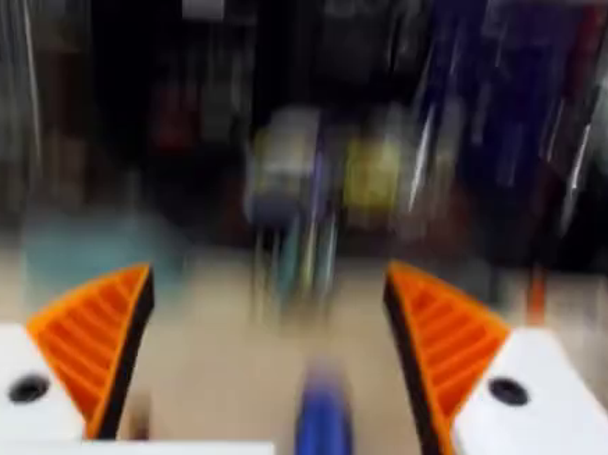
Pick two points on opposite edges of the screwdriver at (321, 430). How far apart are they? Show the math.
Actual size ≈ 5.3 cm
Endpoints: (295, 430), (352, 432)
Apparent size = sqrt((352 - 295)^2 + (432 - 430)^2) = 57 px
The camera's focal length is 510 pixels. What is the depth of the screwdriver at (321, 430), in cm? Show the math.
Distance from the camera = focal length * actual size / apparent size = 510 * 5.3 / 57 = 47.4 cm
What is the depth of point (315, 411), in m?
0.491
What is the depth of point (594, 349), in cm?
65.1
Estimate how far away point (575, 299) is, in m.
0.772
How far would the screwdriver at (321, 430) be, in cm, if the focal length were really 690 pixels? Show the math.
Distance from the camera = focal length * actual size / apparent size = 690 * 5.3 / 57 = 64.2 cm
